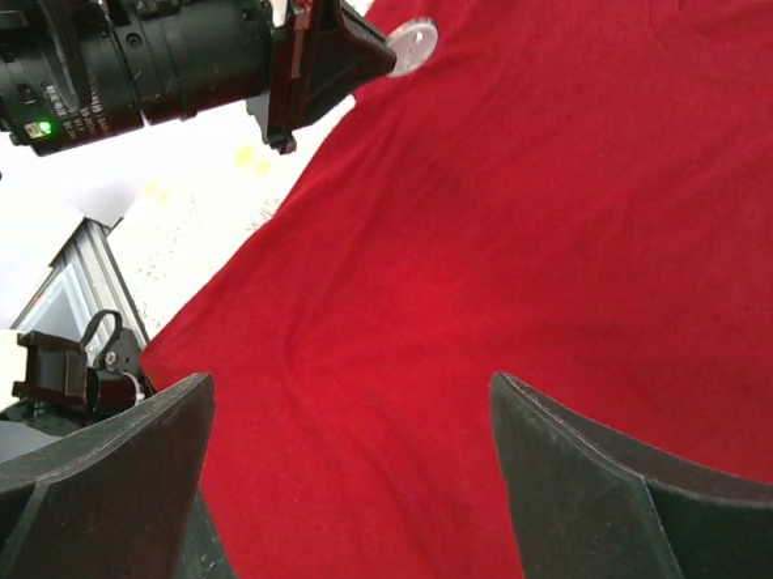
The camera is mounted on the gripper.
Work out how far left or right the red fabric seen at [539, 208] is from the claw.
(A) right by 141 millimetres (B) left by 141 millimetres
A

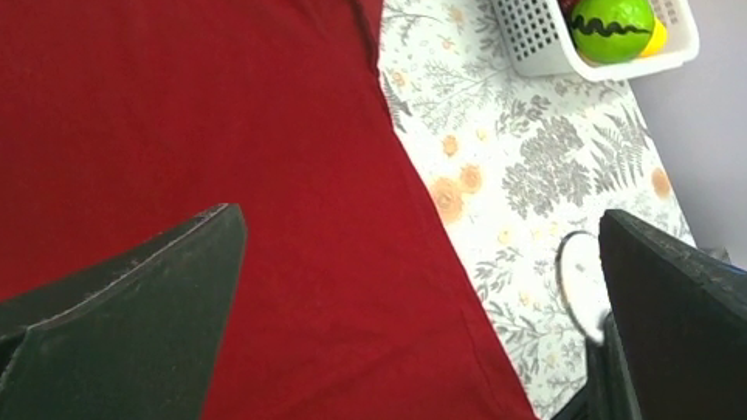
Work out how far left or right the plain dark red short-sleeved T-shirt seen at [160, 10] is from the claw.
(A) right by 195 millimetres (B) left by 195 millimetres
B

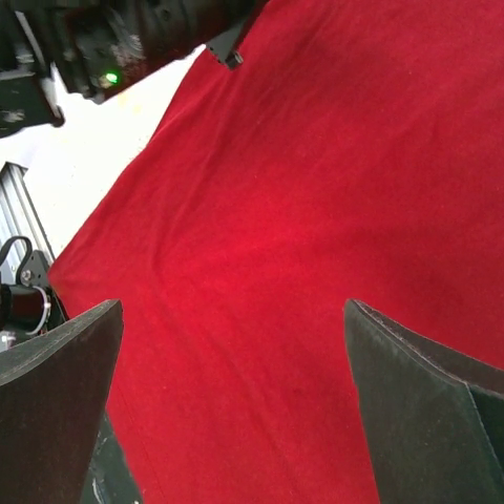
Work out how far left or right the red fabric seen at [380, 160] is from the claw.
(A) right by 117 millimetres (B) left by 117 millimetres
A

